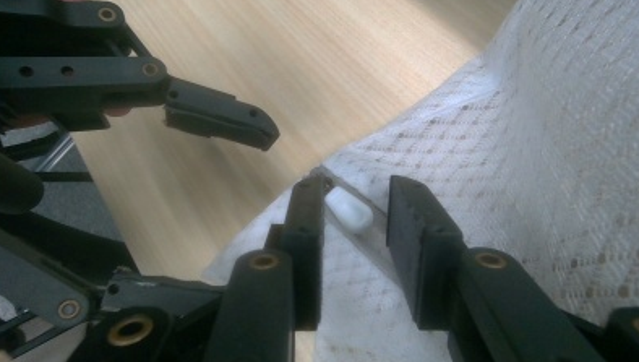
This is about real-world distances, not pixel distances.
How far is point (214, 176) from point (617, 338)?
0.522ft

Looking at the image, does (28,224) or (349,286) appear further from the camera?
(28,224)

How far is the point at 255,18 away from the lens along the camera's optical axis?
18.5 cm

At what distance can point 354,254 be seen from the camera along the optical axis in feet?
0.37

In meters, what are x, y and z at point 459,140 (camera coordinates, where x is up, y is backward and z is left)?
(0.016, -0.136, -0.055)

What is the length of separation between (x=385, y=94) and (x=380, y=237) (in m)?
0.07

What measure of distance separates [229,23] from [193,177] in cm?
8.6

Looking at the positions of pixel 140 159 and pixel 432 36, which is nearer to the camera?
pixel 432 36

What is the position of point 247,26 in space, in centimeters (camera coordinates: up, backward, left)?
(8.1, -18.6, 3.8)

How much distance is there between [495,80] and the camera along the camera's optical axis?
0.444 ft

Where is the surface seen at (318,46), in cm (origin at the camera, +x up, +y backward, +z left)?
(6.5, -16.9, 0.0)

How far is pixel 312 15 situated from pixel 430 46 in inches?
2.41

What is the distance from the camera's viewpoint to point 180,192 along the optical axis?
0.18 metres

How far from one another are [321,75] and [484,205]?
0.09 meters

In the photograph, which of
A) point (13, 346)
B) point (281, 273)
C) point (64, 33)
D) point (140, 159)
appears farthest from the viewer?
point (140, 159)

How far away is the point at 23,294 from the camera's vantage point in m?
0.09

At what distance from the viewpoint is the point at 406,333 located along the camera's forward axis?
0.12 m

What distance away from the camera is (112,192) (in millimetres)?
198

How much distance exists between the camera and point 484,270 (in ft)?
0.20

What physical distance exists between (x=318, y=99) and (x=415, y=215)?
10.0 centimetres

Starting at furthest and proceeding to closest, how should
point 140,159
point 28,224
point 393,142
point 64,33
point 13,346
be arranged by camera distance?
point 28,224 > point 140,159 > point 393,142 > point 64,33 > point 13,346

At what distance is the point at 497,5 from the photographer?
0.14 m

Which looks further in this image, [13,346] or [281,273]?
[13,346]
